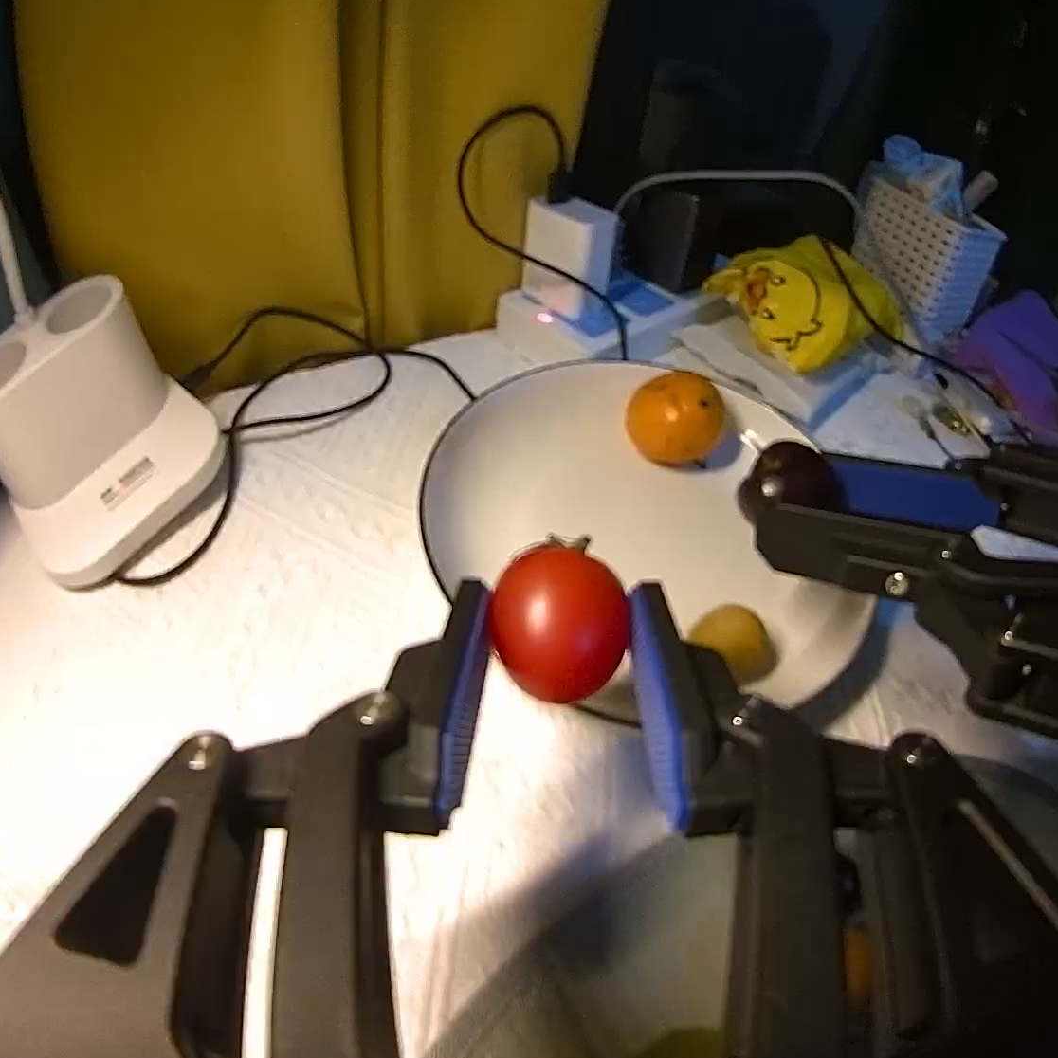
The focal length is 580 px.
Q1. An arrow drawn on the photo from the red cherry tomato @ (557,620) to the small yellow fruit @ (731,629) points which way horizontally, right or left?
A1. right

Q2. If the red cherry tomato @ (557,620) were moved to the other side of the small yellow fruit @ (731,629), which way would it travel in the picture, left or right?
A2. right

